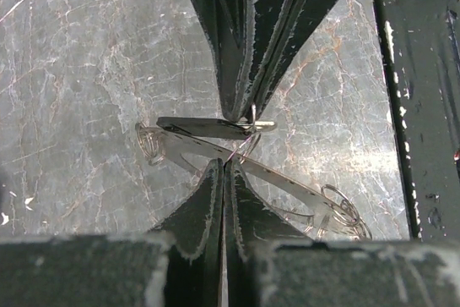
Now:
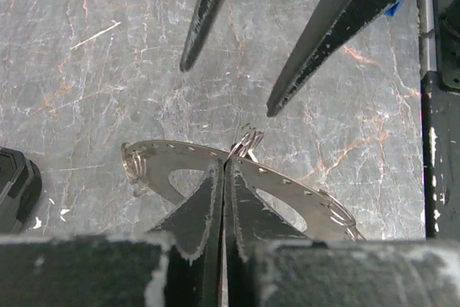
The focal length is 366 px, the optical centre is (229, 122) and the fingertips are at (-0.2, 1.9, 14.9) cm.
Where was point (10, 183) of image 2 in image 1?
out of view
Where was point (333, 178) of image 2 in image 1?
[292, 99]
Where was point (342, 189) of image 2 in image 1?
[303, 108]
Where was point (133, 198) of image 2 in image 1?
[94, 170]
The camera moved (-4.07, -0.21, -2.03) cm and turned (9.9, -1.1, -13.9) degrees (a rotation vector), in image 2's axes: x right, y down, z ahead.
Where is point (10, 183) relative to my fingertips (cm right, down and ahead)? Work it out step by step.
In image 1: out of view, so can't triangulate
Depth by eye ≈ 29.4 cm
Right of the camera = (x − centre x) × depth / focal length = (10 − 229) × 29.4 / 366 = -17.6 cm
Down from the camera = (y − centre y) × depth / focal length = (183 − 122) × 29.4 / 366 = 4.9 cm
Offset = (right, down, depth) − fingertips = (-17.6, 4.9, 29.4) − (-0.2, 1.9, 14.9) = (-17.4, 3.0, 14.5) cm
If I closed now, would that point be between the fingertips? no
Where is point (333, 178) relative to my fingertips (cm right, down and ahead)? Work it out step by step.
In image 1: (292, 99)
Lens distortion: small
Corrected for the turn = (292, 99) rotated by (-9.9, 1.1, 13.9) degrees = (296, 179)
Disparity in x = 296 − 333 = -37 px
Pixels from centre = 296 − 229 = 67 px
Depth = (focal length × move right − pixels from centre × move ahead) / disparity = (366 × (-4.07) − 67 × (-2.03)) / (-37) = (-1489.62 − (-136.01)) / (-37) = -1353.61 / (-37) = 36.6 cm
Right of the camera = (x − centre x) × depth / focal length = (333 − 229) × 36.6 / 366 = 10.4 cm
Down from the camera = (y − centre y) × depth / focal length = (178 − 122) × 36.6 / 366 = 5.6 cm
Offset = (right, down, depth) − fingertips = (10.4, 5.6, 36.6) − (-0.2, 1.9, 14.9) = (10.6, 3.7, 21.7) cm
If I closed now, would that point be between the fingertips? no
